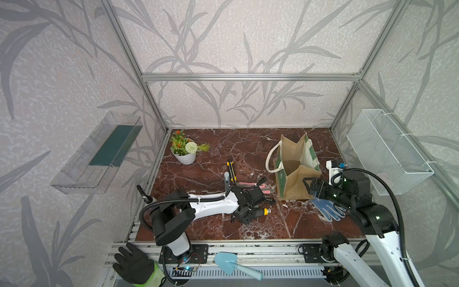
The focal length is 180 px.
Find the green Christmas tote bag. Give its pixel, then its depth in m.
(291, 162), 1.018 m
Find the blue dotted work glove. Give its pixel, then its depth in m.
(330, 211), 0.866 m
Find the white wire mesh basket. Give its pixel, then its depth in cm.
(404, 171), 59.7 cm
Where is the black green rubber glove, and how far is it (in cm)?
(139, 270), 71.2 cm
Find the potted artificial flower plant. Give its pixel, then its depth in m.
(185, 149), 0.934 m
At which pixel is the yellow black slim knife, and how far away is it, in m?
(233, 177), 0.981 m
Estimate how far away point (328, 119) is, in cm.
122.5
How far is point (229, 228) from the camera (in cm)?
82.2
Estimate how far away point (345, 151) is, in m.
1.14
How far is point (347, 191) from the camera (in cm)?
52.6
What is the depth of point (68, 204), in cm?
58.5
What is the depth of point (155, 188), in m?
0.96
